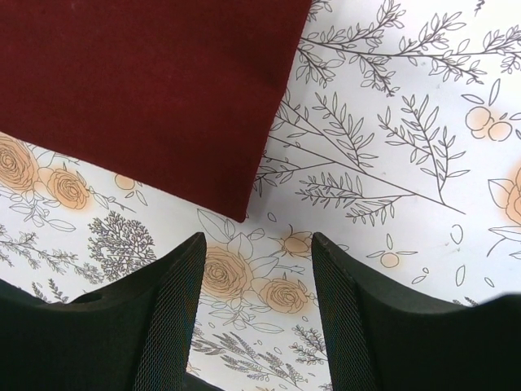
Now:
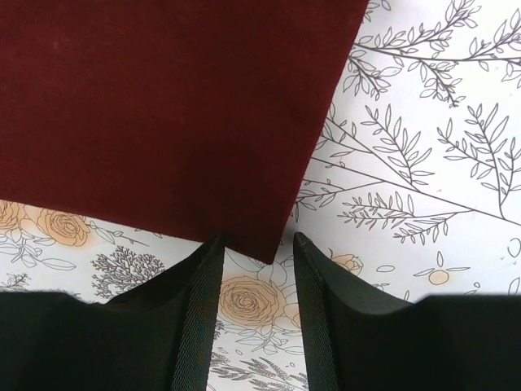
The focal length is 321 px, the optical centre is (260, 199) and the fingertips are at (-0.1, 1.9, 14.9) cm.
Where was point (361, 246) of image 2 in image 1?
[317, 224]
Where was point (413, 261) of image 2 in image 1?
[365, 242]
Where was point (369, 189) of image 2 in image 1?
[322, 169]
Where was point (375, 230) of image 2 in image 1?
[329, 209]
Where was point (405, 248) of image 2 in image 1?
[357, 228]
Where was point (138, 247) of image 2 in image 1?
[128, 213]
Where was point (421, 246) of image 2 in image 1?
[371, 227]
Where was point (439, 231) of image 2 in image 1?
[386, 213]
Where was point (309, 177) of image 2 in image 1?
[270, 155]
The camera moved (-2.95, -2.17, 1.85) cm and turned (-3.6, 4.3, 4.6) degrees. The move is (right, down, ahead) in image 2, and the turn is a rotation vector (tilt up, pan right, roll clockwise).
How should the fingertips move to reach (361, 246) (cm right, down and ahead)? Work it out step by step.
Same point in image 1: (317, 224)
Lens distortion: small
Without the rotation = (317, 224) rotated by (3.6, -4.3, -4.6) degrees = (293, 200)
Disparity in x = 293 − 361 = -68 px
Pixels from centre = 293 − 260 = 33 px
Depth = (focal length × move right − pixels from centre × move ahead) / disparity = (321 × (-2.95) − 33 × 1.85) / (-68) = (-946.95 − 61.05) / (-68) = -1008 / (-68) = 14.8 cm
Right of the camera = (x − centre x) × depth / focal length = (361 − 260) × 14.8 / 321 = 4.7 cm
Down from the camera = (y − centre y) × depth / focal length = (246 − 199) × 14.8 / 321 = 2.2 cm
From the fingertips = (right, down, depth) − fingertips = (4.7, 2.2, 14.8) − (-0.1, 1.9, 14.9) = (4.8, 0.3, -0.1) cm
Is that point where the fingertips would close? maybe
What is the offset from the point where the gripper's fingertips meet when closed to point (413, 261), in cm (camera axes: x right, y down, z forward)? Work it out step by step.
Same point in image 1: (365, 242)
Lens distortion: small
Without the rotation = (365, 242) rotated by (3.6, -4.3, -4.6) degrees = (341, 214)
Disparity in x = 341 − 413 = -72 px
Pixels from centre = 341 − 260 = 81 px
Depth = (focal length × move right − pixels from centre × move ahead) / disparity = (321 × (-2.95) − 81 × 1.85) / (-72) = (-946.95 − 149.85) / (-72) = -1096.8 / (-72) = 15.2 cm
Right of the camera = (x − centre x) × depth / focal length = (413 − 260) × 15.2 / 321 = 7.2 cm
Down from the camera = (y − centre y) × depth / focal length = (261 − 199) × 15.2 / 321 = 2.9 cm
From the fingertips = (right, down, depth) − fingertips = (7.2, 2.9, 15.2) − (-0.1, 1.9, 14.9) = (7.3, 1.0, 0.3) cm
Is that point where the fingertips would close? no
